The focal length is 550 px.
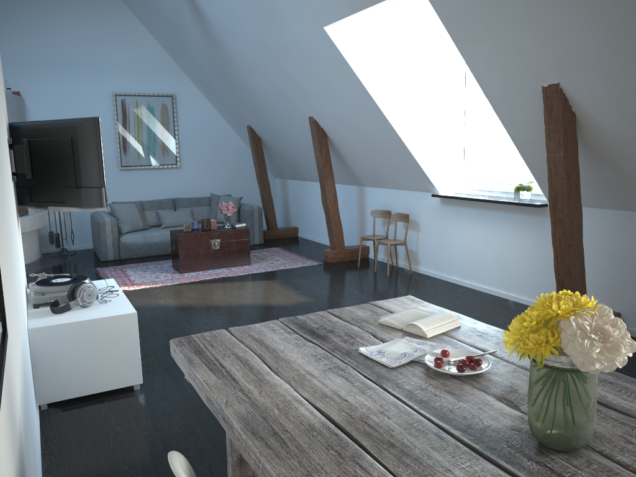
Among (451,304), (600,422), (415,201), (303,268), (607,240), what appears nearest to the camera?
(600,422)

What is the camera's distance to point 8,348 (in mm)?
1499

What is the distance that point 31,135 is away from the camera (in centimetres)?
391

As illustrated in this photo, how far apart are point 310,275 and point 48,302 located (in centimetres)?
335

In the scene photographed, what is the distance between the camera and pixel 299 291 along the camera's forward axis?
5771 mm

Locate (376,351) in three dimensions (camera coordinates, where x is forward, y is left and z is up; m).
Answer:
(1.87, -0.20, -0.39)

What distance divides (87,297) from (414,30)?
3868mm

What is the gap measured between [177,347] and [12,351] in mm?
544

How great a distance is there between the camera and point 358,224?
7.61 meters

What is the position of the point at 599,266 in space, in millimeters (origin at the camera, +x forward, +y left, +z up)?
(4395, -2247, -225)

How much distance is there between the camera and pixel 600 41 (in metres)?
3.20

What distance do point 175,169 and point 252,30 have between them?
3626 millimetres

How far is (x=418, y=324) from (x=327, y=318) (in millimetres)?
409

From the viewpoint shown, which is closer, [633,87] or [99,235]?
[633,87]

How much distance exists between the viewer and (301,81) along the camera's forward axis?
6294 millimetres

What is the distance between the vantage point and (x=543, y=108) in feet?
12.5

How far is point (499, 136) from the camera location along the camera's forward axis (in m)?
19.0

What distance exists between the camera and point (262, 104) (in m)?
7.67

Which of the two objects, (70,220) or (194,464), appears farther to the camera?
(70,220)

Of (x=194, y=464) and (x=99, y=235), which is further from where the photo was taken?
(x=99, y=235)

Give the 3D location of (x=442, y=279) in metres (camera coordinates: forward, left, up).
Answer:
(6.11, -1.38, -0.46)

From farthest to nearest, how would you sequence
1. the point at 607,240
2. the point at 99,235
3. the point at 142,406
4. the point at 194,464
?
the point at 99,235 > the point at 607,240 > the point at 142,406 > the point at 194,464

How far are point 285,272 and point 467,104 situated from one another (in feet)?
17.8
